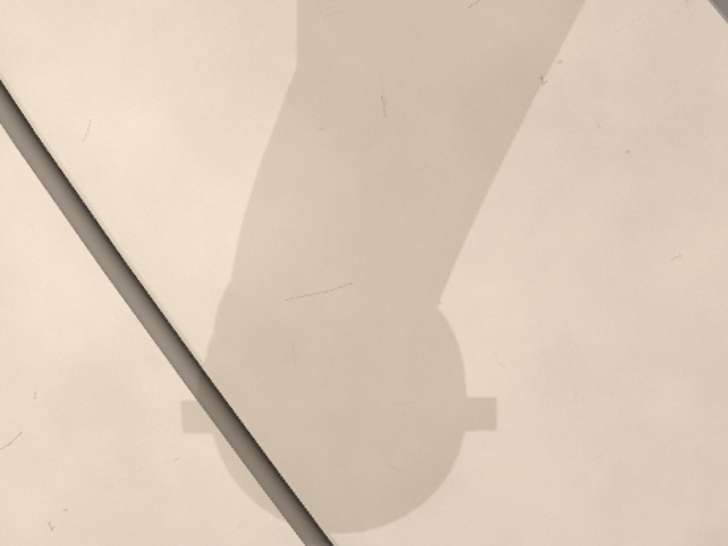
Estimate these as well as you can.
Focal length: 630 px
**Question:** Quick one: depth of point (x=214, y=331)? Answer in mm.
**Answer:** 189

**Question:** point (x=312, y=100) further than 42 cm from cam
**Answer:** No

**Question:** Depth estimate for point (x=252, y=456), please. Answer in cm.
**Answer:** 18.6

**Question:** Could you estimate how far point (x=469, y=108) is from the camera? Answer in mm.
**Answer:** 180

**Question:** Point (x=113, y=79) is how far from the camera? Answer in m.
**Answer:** 0.183

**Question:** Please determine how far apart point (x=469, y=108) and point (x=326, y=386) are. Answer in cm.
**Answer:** 9.2

